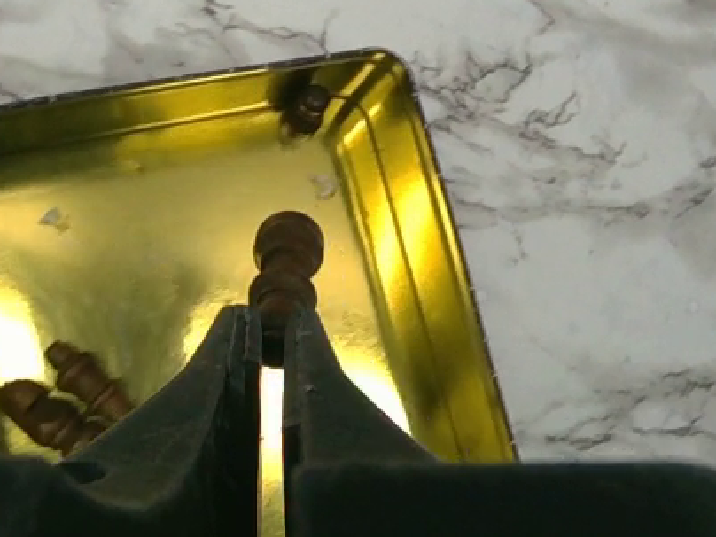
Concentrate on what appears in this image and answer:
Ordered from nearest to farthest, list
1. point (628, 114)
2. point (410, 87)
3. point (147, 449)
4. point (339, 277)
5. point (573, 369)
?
point (147, 449) → point (410, 87) → point (339, 277) → point (573, 369) → point (628, 114)

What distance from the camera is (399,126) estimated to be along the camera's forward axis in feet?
0.910

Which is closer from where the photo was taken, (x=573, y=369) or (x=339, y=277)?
(x=339, y=277)

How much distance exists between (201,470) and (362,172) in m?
0.242

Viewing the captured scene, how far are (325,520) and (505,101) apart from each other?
0.325 metres

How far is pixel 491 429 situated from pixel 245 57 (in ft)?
0.564

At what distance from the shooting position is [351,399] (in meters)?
0.097

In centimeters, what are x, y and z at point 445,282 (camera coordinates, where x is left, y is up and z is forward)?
(-3.1, -0.5, 27.9)

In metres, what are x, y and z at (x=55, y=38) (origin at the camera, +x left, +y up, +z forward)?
(0.117, 0.089, 0.286)

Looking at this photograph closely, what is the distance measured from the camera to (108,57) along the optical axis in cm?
29.1

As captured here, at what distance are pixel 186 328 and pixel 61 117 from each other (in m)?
0.088

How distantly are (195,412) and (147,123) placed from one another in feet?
0.704

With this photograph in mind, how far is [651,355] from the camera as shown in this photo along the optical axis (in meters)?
0.343

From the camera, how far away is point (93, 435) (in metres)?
0.255

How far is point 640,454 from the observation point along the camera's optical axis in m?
0.335

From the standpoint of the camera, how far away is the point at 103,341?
0.272 m

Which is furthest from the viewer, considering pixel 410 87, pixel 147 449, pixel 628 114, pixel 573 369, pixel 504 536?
pixel 628 114

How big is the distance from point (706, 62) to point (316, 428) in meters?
0.355

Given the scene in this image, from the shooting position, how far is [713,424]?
34.8 cm

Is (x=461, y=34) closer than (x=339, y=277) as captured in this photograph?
No

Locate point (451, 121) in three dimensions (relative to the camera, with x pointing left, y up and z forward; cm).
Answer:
(-3.9, 6.3, 33.1)

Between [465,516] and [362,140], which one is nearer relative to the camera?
[465,516]

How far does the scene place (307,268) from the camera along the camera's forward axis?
0.175 m
